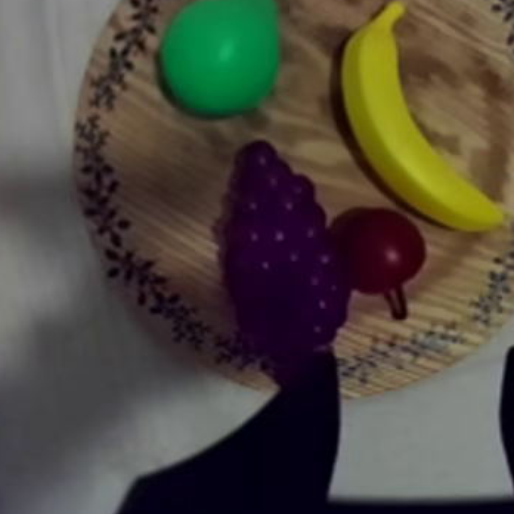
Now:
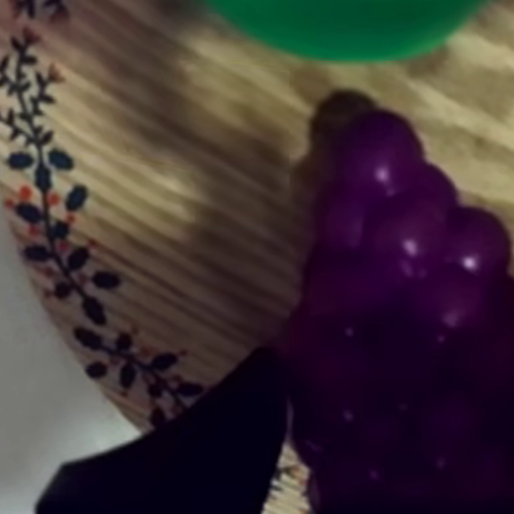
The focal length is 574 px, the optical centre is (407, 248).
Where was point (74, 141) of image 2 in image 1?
[114, 161]
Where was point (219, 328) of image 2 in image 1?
[174, 247]
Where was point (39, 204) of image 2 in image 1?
[95, 189]
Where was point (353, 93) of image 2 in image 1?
[230, 140]
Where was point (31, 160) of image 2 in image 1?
[93, 169]
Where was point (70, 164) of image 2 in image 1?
[111, 171]
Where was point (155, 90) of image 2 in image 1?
[150, 140]
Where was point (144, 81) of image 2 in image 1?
[145, 136]
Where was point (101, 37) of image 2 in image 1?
[128, 118]
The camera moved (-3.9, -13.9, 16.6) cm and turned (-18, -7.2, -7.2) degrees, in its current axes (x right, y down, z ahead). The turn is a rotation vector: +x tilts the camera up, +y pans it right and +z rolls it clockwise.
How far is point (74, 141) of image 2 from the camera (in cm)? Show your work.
Match in image 1: (114, 161)
Lens distortion: too large to triangulate
Depth by eye ≈ 12.6 cm
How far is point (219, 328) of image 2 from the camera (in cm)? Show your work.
Match in image 1: (174, 247)
Lens distortion: too large to triangulate
Depth by eye ≈ 15.2 cm
